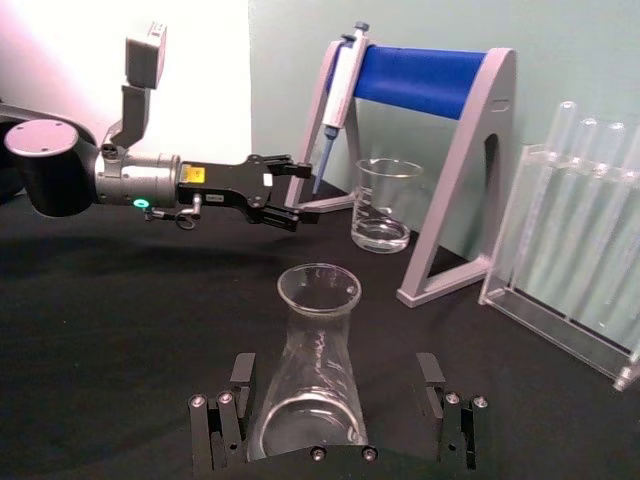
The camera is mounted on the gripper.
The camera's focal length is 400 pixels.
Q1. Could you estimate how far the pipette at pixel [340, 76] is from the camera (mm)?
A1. The camera is 529 millimeters from the pipette at pixel [340, 76].

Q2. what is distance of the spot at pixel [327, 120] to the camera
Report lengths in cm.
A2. Depth: 54.1 centimeters.

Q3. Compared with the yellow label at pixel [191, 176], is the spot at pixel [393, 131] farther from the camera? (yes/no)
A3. yes

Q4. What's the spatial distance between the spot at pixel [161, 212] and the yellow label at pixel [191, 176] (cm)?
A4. Just about 6.4 centimeters.

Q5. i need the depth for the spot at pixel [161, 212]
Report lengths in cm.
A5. Looks like 43.6 centimeters.

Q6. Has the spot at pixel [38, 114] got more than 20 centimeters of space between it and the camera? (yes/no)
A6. yes

